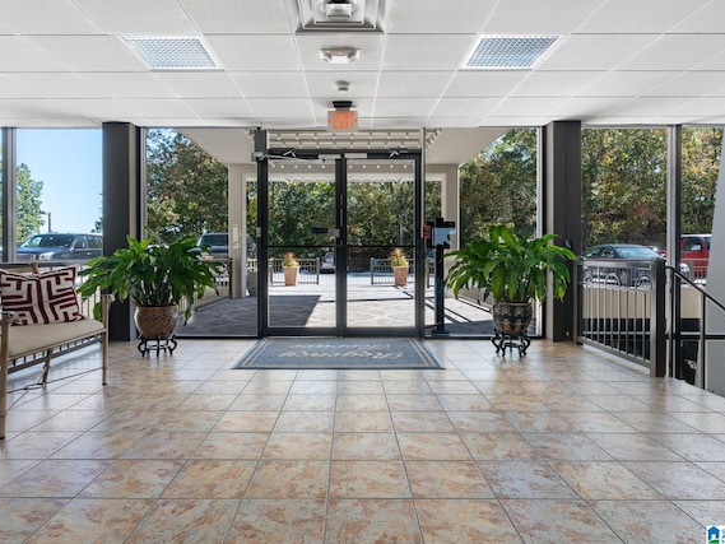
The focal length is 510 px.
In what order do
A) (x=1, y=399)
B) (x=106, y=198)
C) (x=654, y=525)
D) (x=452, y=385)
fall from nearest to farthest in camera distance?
1. (x=654, y=525)
2. (x=1, y=399)
3. (x=452, y=385)
4. (x=106, y=198)

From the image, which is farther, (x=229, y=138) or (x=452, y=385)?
(x=229, y=138)

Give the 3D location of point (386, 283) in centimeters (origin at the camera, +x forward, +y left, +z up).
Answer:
(628, -29, -14)

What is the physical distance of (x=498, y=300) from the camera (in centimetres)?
520

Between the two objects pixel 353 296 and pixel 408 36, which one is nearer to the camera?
pixel 408 36

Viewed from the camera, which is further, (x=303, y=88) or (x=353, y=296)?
(x=353, y=296)

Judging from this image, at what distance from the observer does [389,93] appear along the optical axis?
4.85 m

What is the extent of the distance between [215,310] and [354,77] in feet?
14.6

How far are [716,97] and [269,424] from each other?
5.13 meters

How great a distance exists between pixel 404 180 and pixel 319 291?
1711mm

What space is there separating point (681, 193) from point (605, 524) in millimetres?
5376

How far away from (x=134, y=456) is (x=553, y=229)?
5.02 m

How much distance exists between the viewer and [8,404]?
3.34m

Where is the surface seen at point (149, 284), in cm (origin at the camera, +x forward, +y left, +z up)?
(507, 213, -13)

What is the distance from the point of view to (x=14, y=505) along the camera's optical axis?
199 cm

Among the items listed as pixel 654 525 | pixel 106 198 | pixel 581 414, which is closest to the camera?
pixel 654 525

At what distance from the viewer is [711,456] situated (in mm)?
2571

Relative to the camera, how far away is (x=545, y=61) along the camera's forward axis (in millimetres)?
4083

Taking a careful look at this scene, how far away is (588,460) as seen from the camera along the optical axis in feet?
8.23

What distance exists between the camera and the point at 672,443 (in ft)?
9.01

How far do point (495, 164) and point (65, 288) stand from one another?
200 inches

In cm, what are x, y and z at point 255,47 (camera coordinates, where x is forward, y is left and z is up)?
(376, 79, 166)

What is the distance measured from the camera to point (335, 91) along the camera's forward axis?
4760 mm
